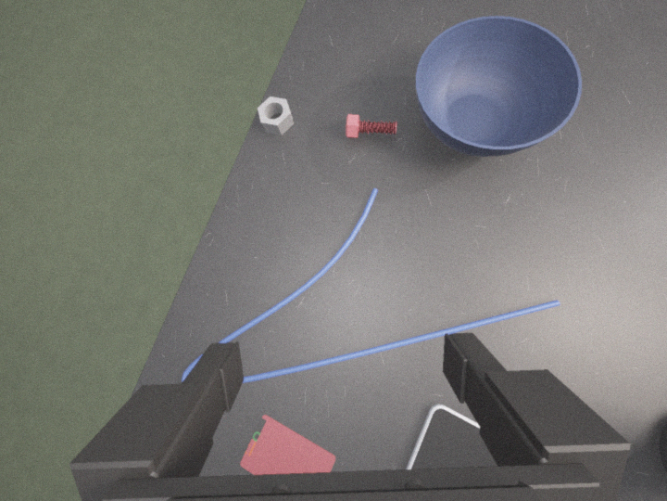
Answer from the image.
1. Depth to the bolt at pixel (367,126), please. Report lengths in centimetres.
~35 centimetres
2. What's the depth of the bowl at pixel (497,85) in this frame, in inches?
~14 inches
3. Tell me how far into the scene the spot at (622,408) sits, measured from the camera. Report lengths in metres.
~0.27 metres
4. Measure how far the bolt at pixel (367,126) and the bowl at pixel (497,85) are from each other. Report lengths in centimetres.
~17 centimetres
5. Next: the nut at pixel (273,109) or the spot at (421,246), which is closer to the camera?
the spot at (421,246)
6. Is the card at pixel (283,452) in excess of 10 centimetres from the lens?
yes
